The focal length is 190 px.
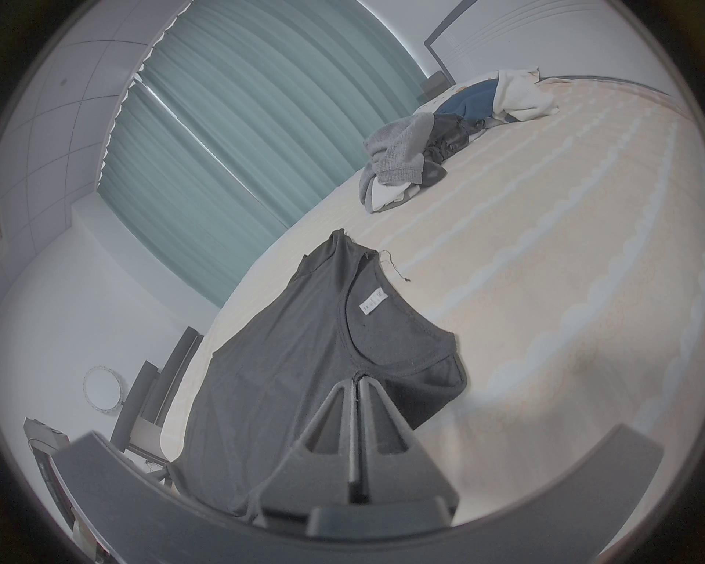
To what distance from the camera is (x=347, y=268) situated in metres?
0.285

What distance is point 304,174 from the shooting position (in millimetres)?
1388

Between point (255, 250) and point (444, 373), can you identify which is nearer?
point (444, 373)

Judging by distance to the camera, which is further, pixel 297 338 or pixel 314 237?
pixel 314 237

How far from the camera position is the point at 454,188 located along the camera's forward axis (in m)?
0.252

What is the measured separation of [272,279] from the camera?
1.968 feet

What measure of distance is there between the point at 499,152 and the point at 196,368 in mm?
1123

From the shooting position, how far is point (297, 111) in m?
1.084

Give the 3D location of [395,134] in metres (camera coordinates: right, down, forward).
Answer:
(0.087, -0.297, 0.319)

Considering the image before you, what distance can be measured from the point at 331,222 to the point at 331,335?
0.447 m

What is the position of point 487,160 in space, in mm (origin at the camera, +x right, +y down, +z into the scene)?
(223, -201, 240)

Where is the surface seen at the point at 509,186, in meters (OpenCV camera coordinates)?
(0.190, -0.116, 0.174)

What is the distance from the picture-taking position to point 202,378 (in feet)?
1.540

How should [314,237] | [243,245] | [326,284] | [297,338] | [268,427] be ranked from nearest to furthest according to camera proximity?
[268,427] → [297,338] → [326,284] → [314,237] → [243,245]

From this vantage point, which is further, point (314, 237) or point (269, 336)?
point (314, 237)

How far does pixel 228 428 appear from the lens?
21.5 centimetres

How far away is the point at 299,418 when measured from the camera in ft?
0.531

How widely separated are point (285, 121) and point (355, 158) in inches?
24.51

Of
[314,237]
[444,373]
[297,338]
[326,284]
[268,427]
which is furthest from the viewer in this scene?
[314,237]

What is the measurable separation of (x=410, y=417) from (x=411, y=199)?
331 mm

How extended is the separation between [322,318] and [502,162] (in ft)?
1.154

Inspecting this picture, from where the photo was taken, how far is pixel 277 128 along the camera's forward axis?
1.147m

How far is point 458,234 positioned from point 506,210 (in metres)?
0.059
